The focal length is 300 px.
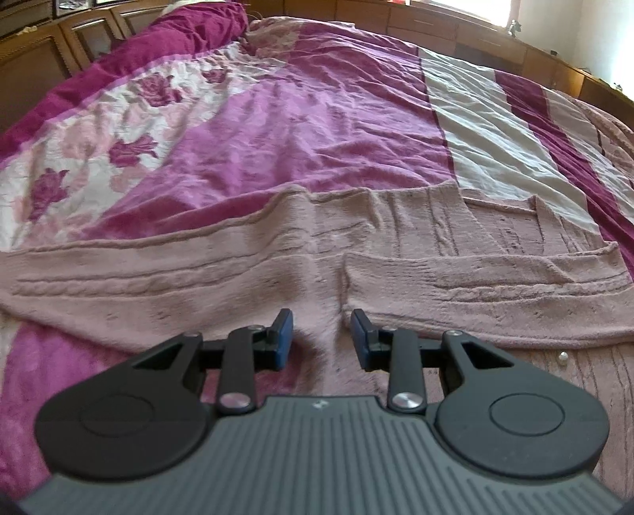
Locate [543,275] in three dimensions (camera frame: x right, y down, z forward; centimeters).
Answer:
(23.5, 3.4, 24.4)

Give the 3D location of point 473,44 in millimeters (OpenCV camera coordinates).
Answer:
(1167, -1518, 1640)

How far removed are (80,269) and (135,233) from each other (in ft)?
0.247

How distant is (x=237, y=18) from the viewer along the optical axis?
0.878 meters

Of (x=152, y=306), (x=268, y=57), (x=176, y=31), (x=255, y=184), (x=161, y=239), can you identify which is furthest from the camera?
(x=268, y=57)

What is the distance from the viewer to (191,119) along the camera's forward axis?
45.0 cm

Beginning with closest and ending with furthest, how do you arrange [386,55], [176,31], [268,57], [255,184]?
1. [255,184]
2. [176,31]
3. [386,55]
4. [268,57]

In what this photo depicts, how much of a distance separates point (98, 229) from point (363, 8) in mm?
2252

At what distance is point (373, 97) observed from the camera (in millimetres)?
591

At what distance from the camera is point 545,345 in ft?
0.625

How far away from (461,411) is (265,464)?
0.042 meters

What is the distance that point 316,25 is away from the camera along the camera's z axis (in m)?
0.866

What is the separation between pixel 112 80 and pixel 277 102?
14.66 inches

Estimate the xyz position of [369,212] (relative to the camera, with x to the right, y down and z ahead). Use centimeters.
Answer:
(5.1, -3.3, 30.8)

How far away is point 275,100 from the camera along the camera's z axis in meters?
0.535

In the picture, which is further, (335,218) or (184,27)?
(184,27)

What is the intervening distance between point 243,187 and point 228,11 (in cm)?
103.1

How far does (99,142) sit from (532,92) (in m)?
1.191

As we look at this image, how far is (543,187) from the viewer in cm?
37.8

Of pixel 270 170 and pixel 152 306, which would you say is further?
pixel 270 170

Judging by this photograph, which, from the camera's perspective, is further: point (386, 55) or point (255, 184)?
point (386, 55)

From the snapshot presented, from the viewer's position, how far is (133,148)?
368 mm

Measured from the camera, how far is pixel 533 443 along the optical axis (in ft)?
0.120
